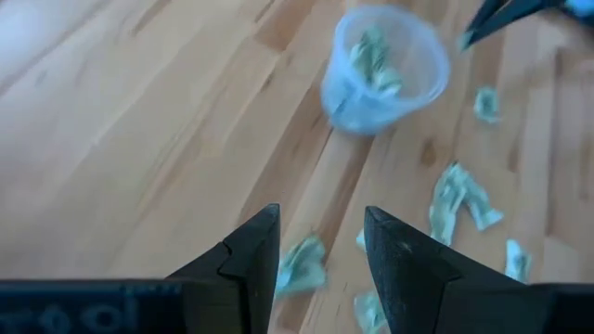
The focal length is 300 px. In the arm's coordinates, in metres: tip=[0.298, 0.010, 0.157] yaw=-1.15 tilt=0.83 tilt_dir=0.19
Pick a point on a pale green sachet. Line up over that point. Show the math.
Pale green sachet: at (302, 273)
Going straight down, the gripper lands at: (266, 274)
Offset right in the image ≈ 0.029 m
Offset up in the image ≈ 0.001 m
Image right, in the arm's axes = (cos(yaw), sin(yaw)) = (cos(-1.15), sin(-1.15)) = (0.408, -0.913)
Image up, in the arm's axes = (-sin(yaw), cos(yaw)) = (0.913, 0.408)
Move = offset right × image right + offset up × image up = 0.029 × (0.408, -0.913) + 0.001 × (0.913, 0.408) = (0.013, -0.026) m
Goal = tip + move = (0.298, 0.010) + (0.013, -0.026) = (0.311, -0.016) m
Length of the move = √(0.013² + (-0.026)²) = 0.029 m
Lined up before moving (within 0.02 m)? 0.029 ≥ 0.02, so no
